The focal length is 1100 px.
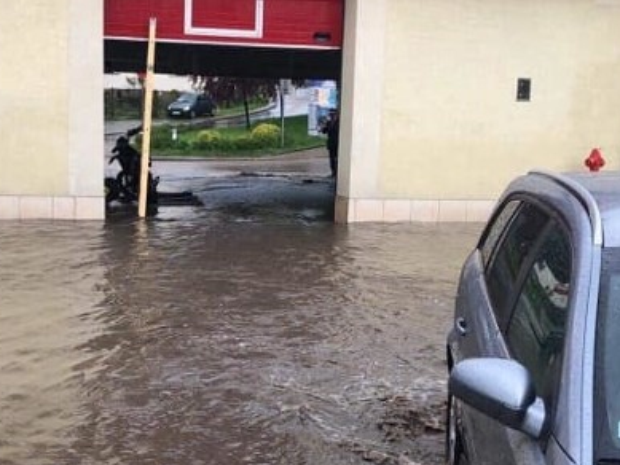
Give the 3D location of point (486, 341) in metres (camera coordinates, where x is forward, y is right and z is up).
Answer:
(4.44, 0.71, -0.44)

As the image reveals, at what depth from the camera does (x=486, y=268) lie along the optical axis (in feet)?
17.3

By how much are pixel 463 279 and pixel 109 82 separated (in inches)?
1068

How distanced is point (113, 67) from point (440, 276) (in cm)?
1303

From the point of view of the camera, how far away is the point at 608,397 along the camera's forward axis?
10.2 feet

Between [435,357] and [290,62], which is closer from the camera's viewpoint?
[435,357]

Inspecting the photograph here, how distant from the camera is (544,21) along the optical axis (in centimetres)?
1637

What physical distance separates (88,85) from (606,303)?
12354 mm

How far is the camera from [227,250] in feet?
42.9

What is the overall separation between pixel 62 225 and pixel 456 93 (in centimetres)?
599

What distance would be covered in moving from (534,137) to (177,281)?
297 inches

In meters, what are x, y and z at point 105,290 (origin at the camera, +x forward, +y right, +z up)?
(10.33, -1.93, -0.55)

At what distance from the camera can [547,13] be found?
53.7ft

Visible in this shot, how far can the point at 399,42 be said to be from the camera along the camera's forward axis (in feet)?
52.3

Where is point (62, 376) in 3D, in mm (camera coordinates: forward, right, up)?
(7381, -1674, -977)

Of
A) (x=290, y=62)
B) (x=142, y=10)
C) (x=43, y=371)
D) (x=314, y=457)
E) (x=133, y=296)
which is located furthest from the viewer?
(x=290, y=62)

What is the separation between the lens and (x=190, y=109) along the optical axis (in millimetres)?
51388

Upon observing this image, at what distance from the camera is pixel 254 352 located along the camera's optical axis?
320 inches

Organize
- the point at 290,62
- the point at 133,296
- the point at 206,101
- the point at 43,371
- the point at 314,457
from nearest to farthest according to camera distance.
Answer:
1. the point at 314,457
2. the point at 43,371
3. the point at 133,296
4. the point at 290,62
5. the point at 206,101

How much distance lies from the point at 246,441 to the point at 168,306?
3671 millimetres

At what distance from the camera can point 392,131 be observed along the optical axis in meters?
16.0

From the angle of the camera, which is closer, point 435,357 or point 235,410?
point 235,410
